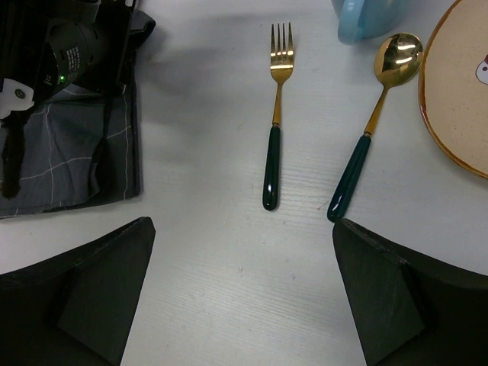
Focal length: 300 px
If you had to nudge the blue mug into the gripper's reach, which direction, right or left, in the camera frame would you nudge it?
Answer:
left
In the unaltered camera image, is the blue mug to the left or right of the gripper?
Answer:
right
